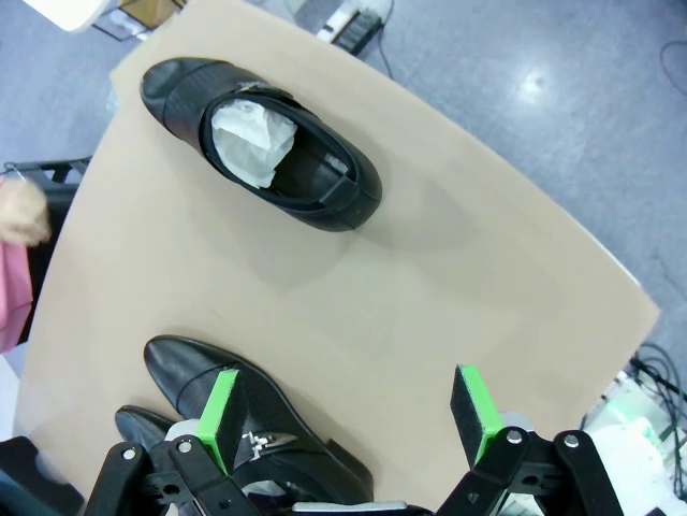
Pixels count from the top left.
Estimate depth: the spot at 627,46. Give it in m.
0.962 m
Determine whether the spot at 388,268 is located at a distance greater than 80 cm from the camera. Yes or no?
no
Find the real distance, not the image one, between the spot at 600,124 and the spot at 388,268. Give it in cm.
116.0 cm
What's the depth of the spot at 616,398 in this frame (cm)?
42.1 cm
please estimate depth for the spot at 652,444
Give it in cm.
35.7 cm
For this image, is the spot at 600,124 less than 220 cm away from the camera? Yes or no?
yes
